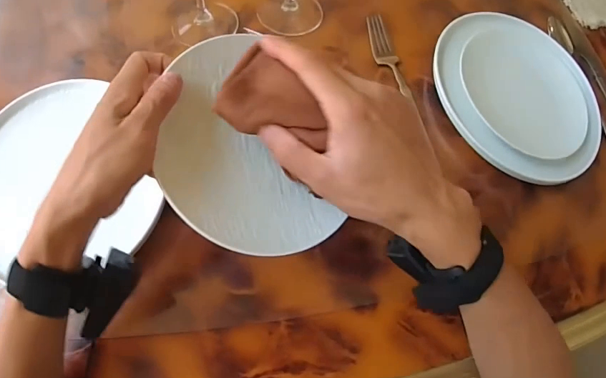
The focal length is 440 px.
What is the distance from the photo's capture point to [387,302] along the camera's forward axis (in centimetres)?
37.5

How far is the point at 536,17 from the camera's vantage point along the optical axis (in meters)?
0.549

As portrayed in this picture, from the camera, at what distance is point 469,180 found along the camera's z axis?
0.426m

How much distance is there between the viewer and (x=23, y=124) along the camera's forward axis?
38.9 centimetres

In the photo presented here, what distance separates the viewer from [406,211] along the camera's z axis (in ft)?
0.885

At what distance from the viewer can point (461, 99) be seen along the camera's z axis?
435 mm

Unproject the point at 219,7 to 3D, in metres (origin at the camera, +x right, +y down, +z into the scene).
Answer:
(-0.095, -0.221, 0.496)

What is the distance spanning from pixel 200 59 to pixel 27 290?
0.214m

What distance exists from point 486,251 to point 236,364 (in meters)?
0.213

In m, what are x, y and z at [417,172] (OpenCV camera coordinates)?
(0.072, -0.010, 0.271)

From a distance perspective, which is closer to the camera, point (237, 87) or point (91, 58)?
point (237, 87)

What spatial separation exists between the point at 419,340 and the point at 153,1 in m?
0.496

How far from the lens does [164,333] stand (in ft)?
1.129

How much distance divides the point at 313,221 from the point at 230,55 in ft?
0.476

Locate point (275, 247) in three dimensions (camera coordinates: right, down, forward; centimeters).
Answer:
(-1.9, 4.1, 31.0)

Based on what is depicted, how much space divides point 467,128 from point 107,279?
0.362 m

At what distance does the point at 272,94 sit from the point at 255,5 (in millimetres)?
278

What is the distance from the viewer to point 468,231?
0.280 meters

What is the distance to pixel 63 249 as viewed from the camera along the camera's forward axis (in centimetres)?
24.9
